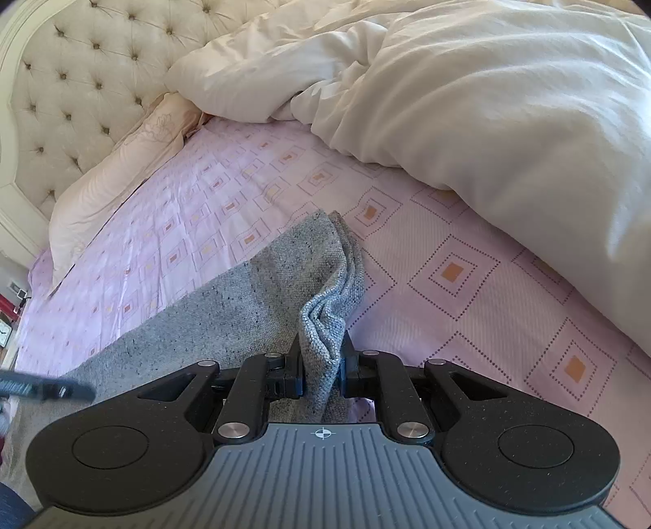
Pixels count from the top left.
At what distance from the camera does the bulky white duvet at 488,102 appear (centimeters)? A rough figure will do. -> Roughly 12 cm from the viewpoint.
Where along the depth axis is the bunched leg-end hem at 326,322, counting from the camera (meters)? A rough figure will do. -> The depth is 0.13 m.
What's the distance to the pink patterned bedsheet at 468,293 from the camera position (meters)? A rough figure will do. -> It's 0.14 m away.
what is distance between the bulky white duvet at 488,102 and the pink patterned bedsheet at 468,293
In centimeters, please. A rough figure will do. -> They're about 10 cm apart.
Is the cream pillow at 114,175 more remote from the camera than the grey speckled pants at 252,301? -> yep
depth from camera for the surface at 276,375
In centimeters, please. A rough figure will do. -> 9 cm.
